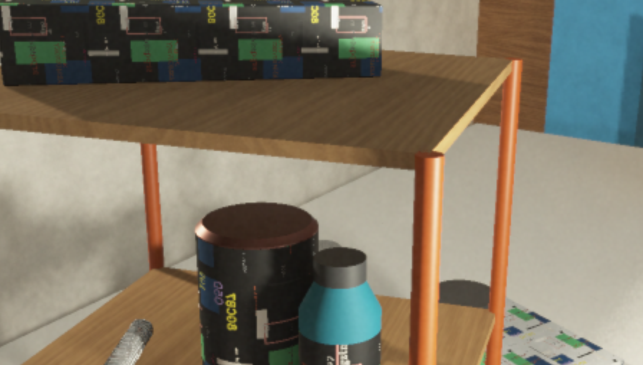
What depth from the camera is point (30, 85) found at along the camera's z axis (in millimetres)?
497

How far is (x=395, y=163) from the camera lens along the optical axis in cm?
37.4

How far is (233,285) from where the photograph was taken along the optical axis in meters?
0.52

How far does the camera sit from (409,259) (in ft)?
4.23

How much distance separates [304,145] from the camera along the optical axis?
386 mm

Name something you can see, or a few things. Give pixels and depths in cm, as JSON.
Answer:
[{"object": "can", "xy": [253, 299], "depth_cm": 51.5}, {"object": "box", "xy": [185, 39], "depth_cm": 50.4}, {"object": "bottle", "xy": [339, 349], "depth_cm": 48.4}]

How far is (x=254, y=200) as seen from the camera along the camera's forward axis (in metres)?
1.44

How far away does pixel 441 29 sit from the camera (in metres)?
1.90
